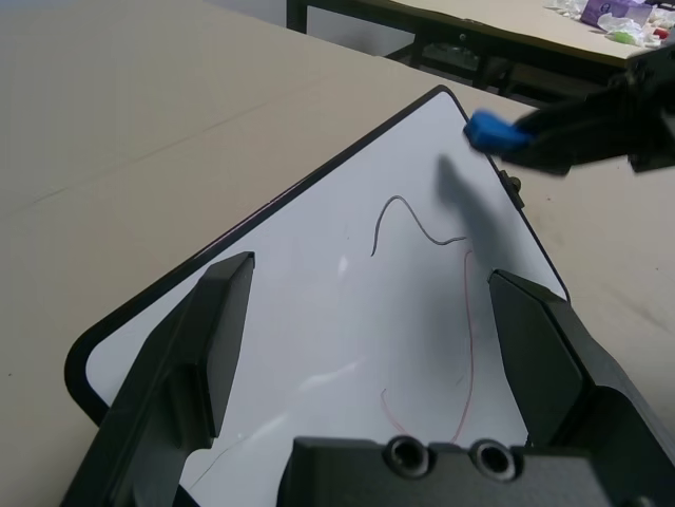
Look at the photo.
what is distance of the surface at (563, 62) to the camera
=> 75.6 centimeters
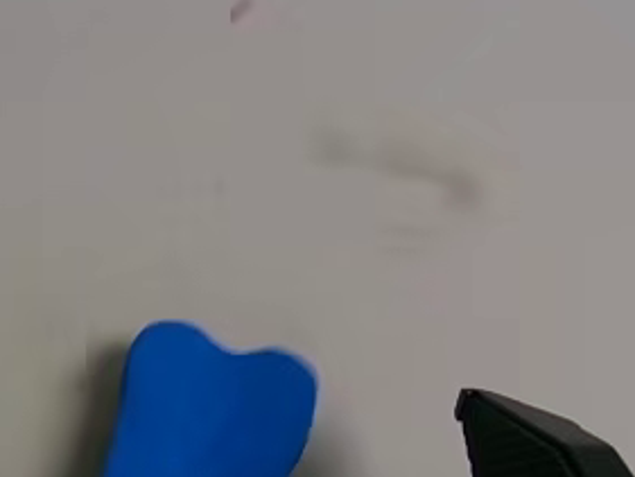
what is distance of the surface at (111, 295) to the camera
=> 17.6 centimeters
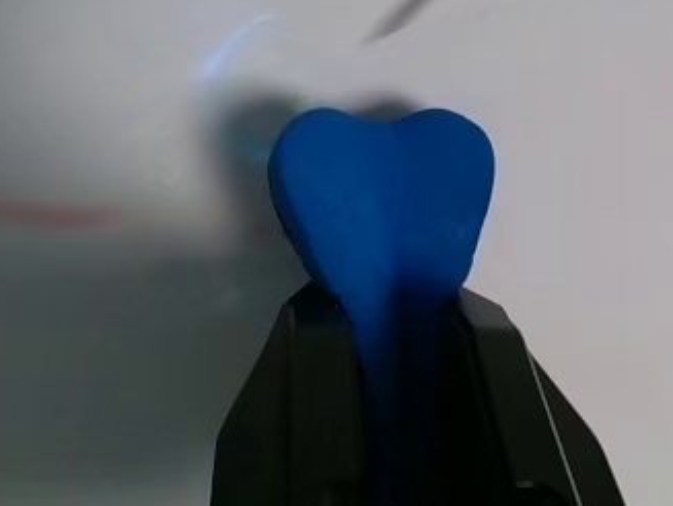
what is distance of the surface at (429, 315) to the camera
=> 12.1 centimeters
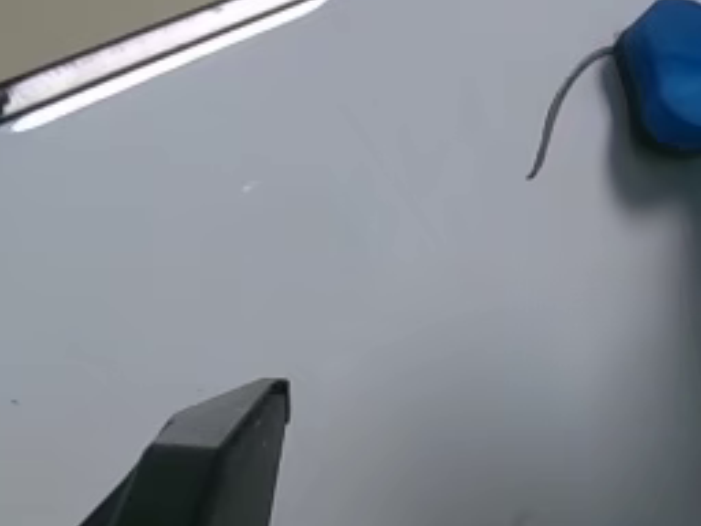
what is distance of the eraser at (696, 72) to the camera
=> 20.9 centimeters
